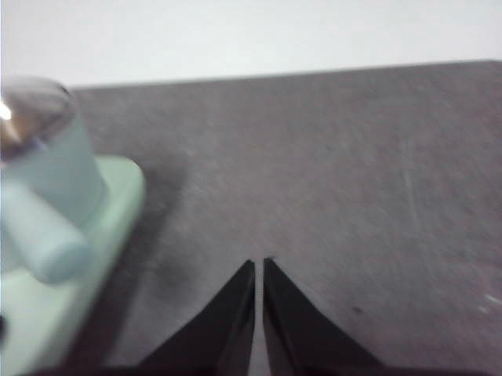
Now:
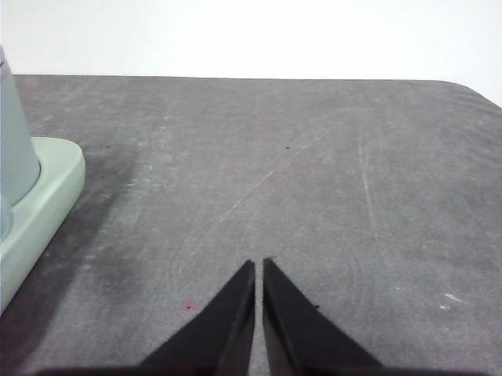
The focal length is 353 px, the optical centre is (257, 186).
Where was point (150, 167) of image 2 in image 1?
[199, 175]
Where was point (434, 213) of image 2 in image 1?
[479, 212]
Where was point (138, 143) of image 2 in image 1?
[187, 152]
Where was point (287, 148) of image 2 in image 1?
[328, 148]
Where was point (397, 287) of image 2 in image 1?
[438, 291]
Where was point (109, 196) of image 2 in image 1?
[164, 205]
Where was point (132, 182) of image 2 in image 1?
[183, 191]
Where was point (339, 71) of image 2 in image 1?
[380, 59]
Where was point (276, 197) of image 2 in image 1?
[317, 200]
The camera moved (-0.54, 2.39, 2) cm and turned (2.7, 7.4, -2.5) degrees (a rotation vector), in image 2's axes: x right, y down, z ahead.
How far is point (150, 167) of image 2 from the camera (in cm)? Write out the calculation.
Match in image 1: (199, 175)
Lens distortion: small
Without the rotation = (199, 175) rotated by (-2.7, -7.4, 2.5) degrees = (151, 188)
Disparity in y = 188 − 167 = 21 px
Pixels from centre = 188 − 186 = 2 px
Depth = (focal length × move down − pixels from centre × move ahead) / disparity = (353 × 2.39 − 2 × 2) / 21 = (843.67 − 4) / 21 = 839.67 / 21 = 40.0 cm
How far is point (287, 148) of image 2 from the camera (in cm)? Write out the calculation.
Match in image 1: (328, 148)
Lens distortion: small
Without the rotation = (328, 148) rotated by (-2.7, -7.4, 2.5) degrees = (283, 167)
Disparity in y = 167 − 148 = 19 px
Pixels from centre = 167 − 186 = -19 px
Depth = (focal length × move down − pixels from centre × move ahead) / disparity = (353 × 2.39 − (-19) × 2) / 19 = (843.67 − (-38)) / 19 = 881.67 / 19 = 46.4 cm
